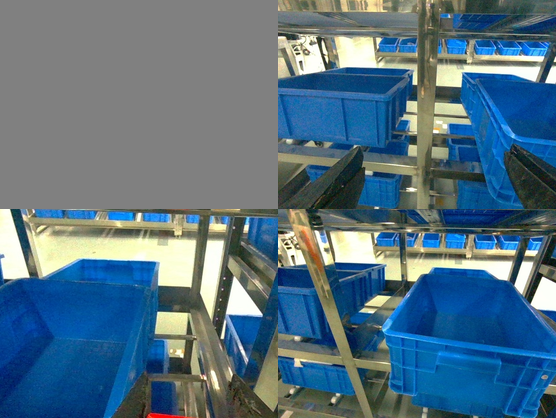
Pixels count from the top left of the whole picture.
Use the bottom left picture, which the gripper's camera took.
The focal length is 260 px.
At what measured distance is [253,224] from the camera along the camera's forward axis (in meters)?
0.924

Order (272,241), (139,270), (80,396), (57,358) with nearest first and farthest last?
(80,396) < (57,358) < (272,241) < (139,270)

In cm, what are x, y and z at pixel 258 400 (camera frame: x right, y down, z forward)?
(3.7, 2.7, 7.5)

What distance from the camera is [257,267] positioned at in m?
0.748

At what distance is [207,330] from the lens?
0.815 metres

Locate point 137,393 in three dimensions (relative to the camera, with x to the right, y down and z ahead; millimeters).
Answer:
(0, 25, 80)

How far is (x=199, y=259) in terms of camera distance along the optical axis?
96.8 centimetres

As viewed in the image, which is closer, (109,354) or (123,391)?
(123,391)

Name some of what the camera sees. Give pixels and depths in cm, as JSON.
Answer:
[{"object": "large blue crate", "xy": [53, 355], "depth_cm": 63.9}]

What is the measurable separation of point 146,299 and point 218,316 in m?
0.588

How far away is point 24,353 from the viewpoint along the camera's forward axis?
64.2cm

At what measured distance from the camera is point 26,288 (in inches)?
25.45

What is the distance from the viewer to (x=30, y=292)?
65.2 cm

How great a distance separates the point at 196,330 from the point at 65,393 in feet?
1.595

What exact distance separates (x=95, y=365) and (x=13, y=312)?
22.1 centimetres

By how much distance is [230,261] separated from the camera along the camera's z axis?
856 mm

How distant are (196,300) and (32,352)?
2.085 ft

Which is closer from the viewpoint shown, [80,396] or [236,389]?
[236,389]
